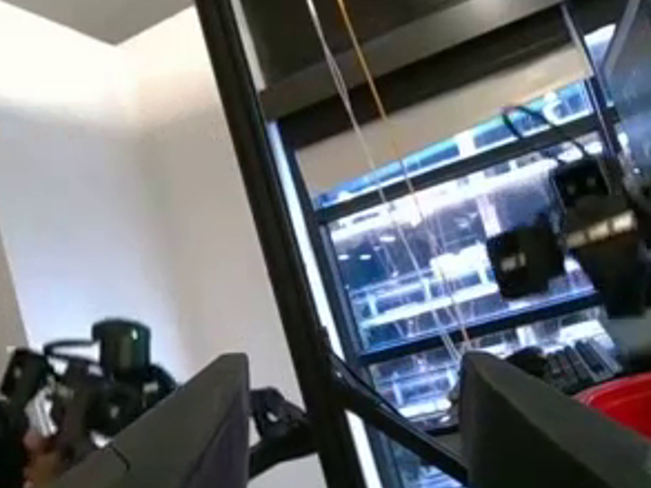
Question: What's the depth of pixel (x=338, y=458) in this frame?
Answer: Approximately 0.815 meters

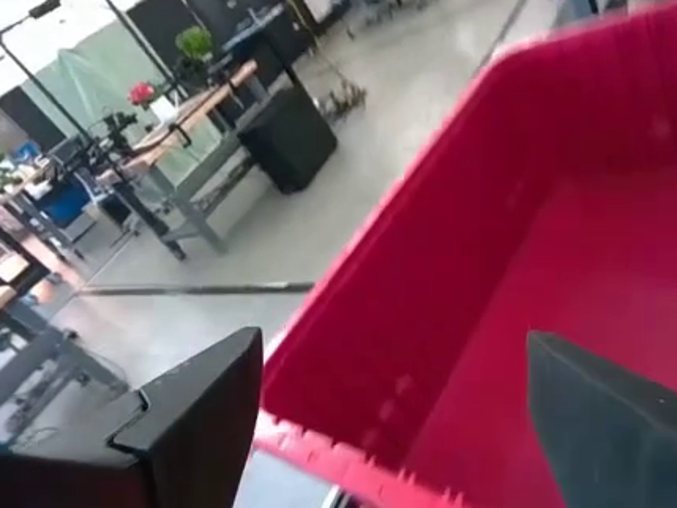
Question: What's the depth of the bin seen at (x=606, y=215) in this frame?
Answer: Approximately 0.615 meters

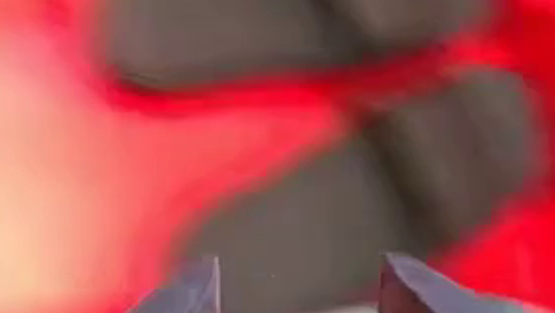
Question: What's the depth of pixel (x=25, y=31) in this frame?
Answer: Approximately 0.356 meters

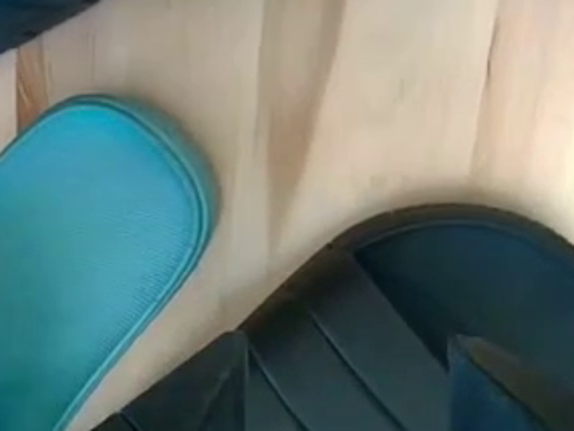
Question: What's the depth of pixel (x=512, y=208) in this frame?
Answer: Approximately 0.250 meters

